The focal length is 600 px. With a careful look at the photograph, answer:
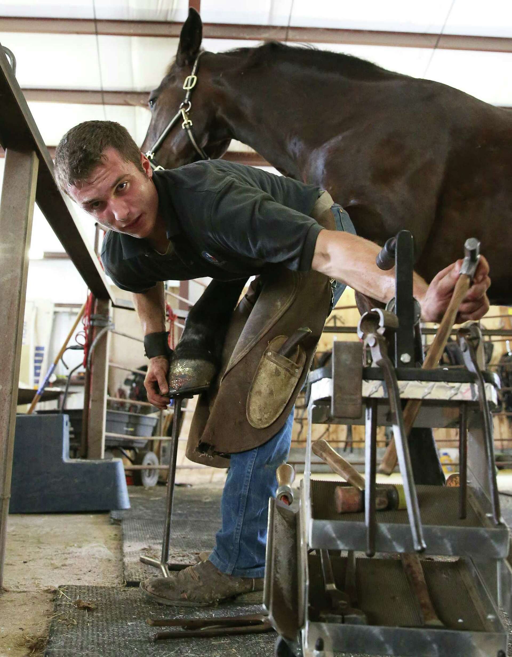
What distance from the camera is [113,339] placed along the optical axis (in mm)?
9812

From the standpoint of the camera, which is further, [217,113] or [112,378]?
[112,378]

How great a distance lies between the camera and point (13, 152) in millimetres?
1771

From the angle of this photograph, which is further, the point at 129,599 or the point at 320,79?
the point at 320,79

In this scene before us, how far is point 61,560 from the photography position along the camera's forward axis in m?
1.94

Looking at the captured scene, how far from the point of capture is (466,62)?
6.12 metres

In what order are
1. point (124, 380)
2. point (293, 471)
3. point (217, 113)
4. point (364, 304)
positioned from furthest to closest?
1. point (124, 380)
2. point (217, 113)
3. point (364, 304)
4. point (293, 471)

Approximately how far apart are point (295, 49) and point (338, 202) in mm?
860

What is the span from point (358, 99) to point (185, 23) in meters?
0.91

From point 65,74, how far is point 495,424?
305 inches

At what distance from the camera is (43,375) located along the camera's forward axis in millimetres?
11102

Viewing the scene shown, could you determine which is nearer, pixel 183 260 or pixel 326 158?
pixel 183 260

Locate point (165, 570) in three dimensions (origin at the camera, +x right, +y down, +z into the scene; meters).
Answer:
(-0.25, 0.66, 1.64)

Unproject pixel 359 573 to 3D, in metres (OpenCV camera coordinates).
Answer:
(0.18, 0.42, 1.04)

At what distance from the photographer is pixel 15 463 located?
9.64 ft

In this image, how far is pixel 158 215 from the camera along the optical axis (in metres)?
1.56

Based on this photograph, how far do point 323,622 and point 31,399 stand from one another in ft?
12.8

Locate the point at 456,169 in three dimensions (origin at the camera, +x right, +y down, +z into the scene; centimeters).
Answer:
(65, -52, 196)

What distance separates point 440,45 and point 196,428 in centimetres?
543

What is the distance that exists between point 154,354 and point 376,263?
103cm

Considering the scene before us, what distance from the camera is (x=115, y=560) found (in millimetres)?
1970

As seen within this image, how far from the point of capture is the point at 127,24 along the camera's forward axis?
5629 millimetres

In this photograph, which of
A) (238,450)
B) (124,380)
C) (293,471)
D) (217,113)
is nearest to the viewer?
(293,471)
